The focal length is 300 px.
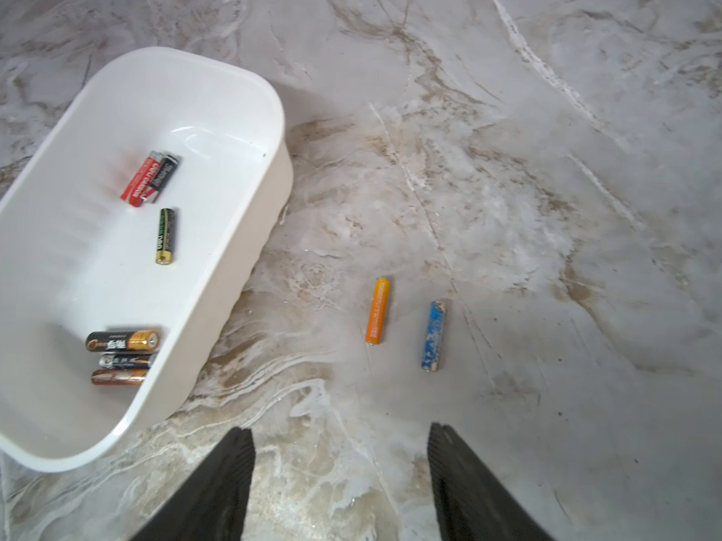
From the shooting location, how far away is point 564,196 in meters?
0.231

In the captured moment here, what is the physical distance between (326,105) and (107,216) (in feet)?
0.687

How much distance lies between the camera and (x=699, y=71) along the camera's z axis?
25.0 cm

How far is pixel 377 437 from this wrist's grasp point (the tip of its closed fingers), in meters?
0.114

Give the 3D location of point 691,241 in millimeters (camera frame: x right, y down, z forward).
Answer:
(219, -18, 217)

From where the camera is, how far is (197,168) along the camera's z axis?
0.846ft

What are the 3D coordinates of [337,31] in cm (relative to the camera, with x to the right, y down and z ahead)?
(-2.4, -21.6, 29.1)

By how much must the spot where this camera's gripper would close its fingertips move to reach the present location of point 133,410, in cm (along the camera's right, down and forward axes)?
(-11.0, 1.6, 5.1)

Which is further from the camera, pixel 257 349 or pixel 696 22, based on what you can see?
pixel 696 22

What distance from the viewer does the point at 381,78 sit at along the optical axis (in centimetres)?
27.2

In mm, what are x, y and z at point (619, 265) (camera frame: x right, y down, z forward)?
(172, -3, 216)

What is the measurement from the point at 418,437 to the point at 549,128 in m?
0.236

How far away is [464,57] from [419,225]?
15.4cm

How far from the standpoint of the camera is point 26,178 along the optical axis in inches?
7.53

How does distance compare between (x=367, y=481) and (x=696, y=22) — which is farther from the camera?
(x=696, y=22)

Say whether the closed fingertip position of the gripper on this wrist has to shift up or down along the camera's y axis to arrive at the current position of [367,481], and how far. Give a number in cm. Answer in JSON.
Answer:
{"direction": "down", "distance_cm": 7.2}

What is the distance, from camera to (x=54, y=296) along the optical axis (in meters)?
0.227

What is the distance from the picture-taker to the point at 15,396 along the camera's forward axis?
0.564 feet

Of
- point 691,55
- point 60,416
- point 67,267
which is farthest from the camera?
point 691,55

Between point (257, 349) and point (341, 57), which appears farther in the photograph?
point (341, 57)

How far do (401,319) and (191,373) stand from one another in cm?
14.5

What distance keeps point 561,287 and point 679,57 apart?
8.17 inches

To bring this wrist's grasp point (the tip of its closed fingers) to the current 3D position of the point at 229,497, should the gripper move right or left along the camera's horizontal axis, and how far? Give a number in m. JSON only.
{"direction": "left", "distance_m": 0.028}

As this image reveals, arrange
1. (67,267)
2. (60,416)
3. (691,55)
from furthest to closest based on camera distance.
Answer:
1. (691,55)
2. (67,267)
3. (60,416)

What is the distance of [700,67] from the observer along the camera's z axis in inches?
9.90

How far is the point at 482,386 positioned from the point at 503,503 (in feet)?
0.477

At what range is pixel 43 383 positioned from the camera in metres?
0.194
